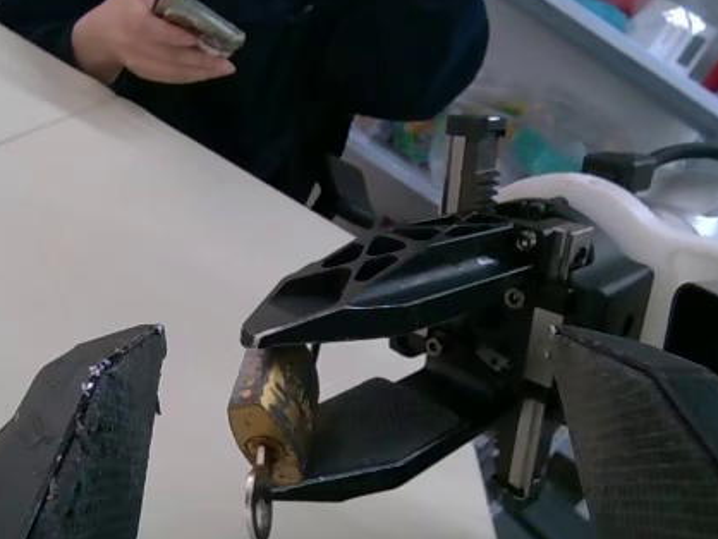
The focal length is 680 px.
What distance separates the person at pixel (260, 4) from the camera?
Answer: Approximately 79.9 cm.
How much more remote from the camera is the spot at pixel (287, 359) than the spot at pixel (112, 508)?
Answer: 5.0 cm more distance.
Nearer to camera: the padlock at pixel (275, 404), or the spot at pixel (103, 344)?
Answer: The spot at pixel (103, 344) is closest.
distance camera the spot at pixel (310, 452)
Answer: It's about 12.9 cm away.
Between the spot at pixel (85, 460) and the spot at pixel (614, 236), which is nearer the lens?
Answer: Closer: the spot at pixel (85, 460)
